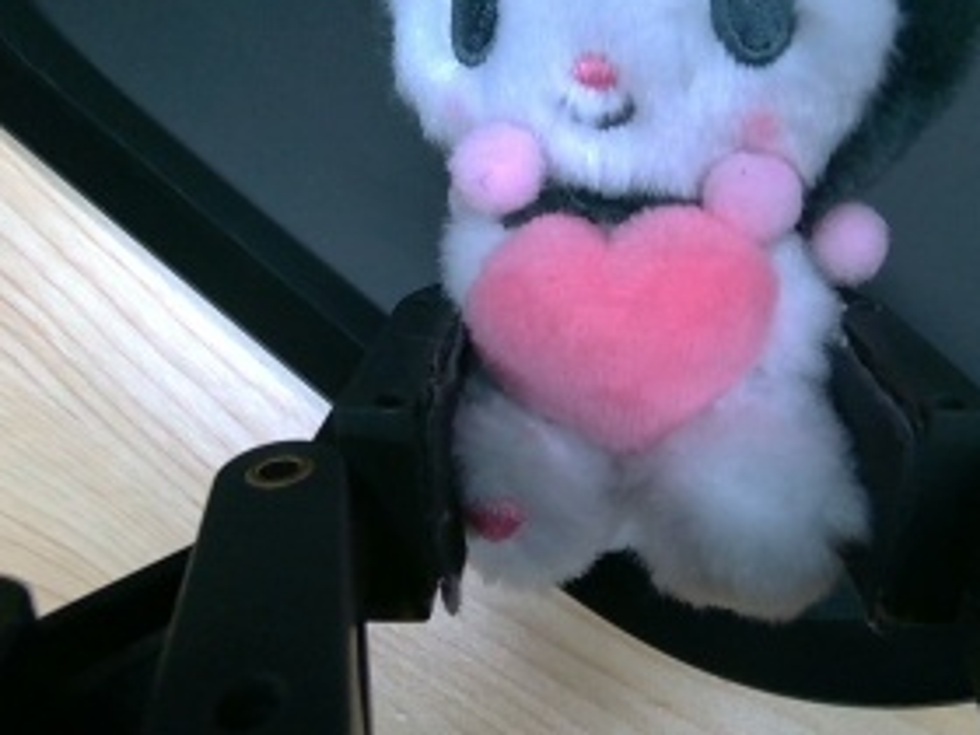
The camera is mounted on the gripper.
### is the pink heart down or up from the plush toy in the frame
down

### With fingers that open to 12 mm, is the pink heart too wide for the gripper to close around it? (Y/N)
Y

